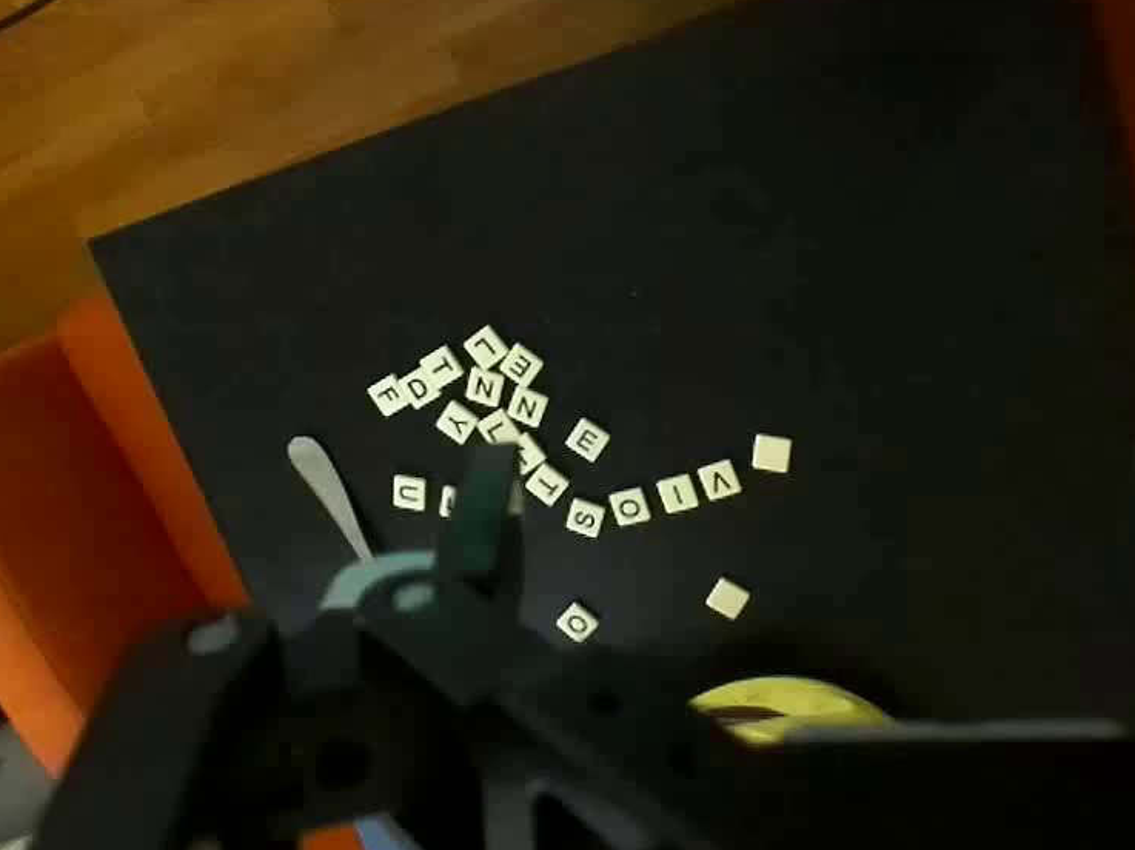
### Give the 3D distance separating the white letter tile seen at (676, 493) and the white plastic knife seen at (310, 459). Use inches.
~8.7 inches

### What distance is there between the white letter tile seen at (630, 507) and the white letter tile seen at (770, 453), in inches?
roughly 3.4 inches

